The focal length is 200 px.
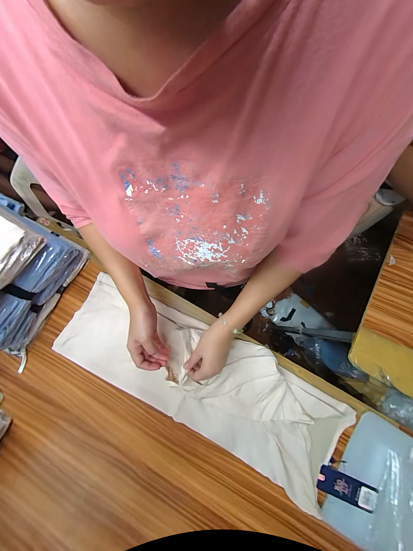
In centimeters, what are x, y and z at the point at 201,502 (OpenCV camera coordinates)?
(-1.1, 46.2, 39.8)

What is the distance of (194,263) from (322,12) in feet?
0.725

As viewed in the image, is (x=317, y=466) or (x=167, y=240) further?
(x=317, y=466)

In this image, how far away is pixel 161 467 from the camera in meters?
0.408

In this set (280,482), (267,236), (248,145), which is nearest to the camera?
(248,145)

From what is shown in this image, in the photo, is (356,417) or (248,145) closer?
(248,145)

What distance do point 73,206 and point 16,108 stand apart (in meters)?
0.176

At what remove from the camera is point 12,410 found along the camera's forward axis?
1.444 feet

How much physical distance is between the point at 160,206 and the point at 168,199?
1.3cm

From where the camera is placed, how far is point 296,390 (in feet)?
1.423

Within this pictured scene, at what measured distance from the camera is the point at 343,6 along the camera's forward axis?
0.334ft

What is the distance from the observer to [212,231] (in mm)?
219

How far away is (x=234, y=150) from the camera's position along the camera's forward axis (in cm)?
15.3

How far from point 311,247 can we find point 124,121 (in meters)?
0.272

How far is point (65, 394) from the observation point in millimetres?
457

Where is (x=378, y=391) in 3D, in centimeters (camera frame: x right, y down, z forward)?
(40.2, 27.2, 45.6)

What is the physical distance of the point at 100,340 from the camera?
46.2cm

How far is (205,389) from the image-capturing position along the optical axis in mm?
409

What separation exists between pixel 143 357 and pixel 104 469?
279 mm

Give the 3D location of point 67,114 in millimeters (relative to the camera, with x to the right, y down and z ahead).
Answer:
(-109, -127, 153)

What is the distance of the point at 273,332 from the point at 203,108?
1347 millimetres

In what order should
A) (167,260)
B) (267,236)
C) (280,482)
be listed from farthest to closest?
(280,482), (167,260), (267,236)

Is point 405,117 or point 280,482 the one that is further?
point 280,482
